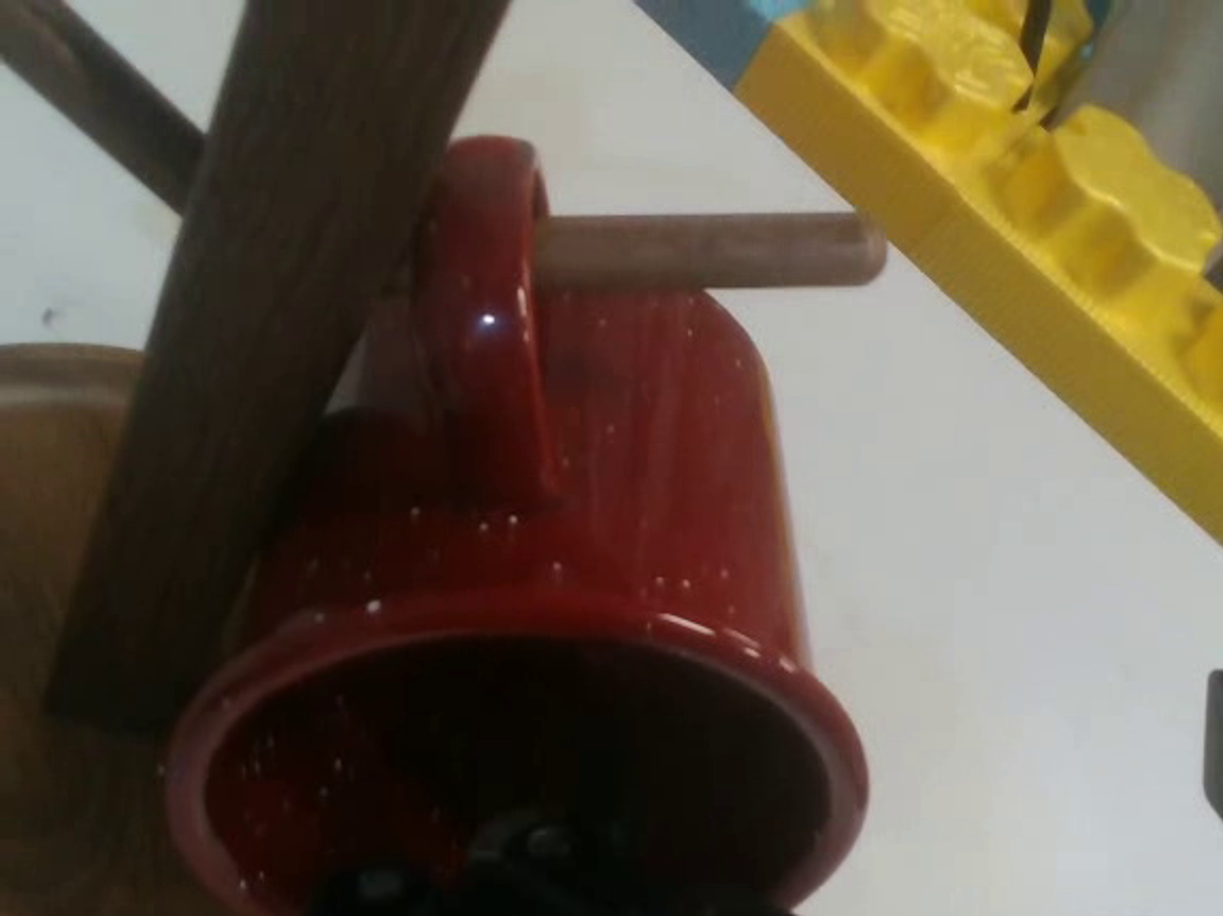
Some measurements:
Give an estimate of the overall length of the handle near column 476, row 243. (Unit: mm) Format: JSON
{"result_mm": 46}
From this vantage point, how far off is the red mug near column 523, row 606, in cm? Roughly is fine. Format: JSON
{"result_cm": 15}
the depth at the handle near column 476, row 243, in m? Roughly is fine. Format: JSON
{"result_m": 0.15}
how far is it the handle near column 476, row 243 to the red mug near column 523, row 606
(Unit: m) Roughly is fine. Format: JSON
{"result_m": 0.04}
